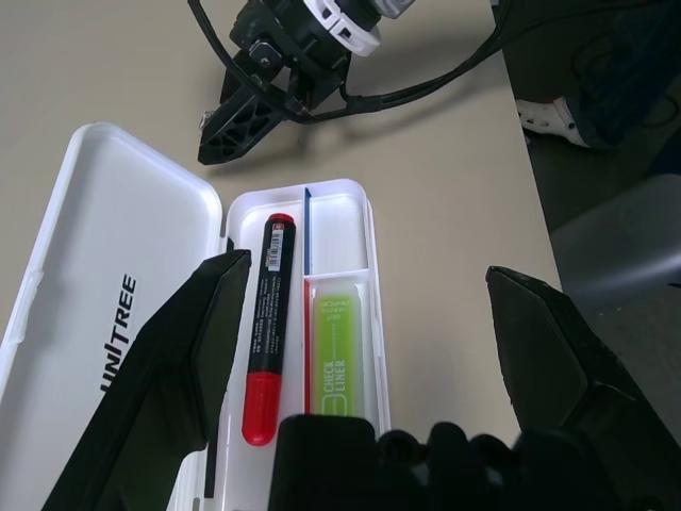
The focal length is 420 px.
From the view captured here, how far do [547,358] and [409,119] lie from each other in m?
0.221

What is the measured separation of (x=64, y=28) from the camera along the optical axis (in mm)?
414

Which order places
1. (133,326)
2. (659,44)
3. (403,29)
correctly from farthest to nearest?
(659,44) → (403,29) → (133,326)

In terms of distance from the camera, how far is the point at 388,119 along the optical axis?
0.922 feet

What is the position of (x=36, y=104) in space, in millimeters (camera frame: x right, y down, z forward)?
(-267, -135, 365)

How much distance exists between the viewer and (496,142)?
25.7cm

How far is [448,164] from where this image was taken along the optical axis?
257 mm

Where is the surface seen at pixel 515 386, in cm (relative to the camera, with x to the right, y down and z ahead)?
(4.3, 3.2, 10.2)

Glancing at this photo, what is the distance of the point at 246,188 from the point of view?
277mm

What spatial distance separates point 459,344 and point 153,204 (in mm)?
170

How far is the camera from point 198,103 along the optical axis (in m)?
0.325

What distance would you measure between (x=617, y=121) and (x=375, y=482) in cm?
134.2

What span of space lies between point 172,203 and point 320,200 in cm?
8.4

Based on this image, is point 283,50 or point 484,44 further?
point 484,44

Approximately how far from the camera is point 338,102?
0.297m

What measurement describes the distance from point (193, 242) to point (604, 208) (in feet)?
1.226

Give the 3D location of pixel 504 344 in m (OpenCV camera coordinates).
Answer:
(0.043, 0.023, 0.109)

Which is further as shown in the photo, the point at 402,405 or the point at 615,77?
the point at 615,77

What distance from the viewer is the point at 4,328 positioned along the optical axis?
0.262 metres

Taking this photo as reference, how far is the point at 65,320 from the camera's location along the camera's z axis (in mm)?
165

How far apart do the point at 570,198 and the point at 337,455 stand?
50.42 inches

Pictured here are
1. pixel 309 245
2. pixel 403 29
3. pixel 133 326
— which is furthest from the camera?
pixel 403 29

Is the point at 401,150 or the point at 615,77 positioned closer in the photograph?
the point at 401,150
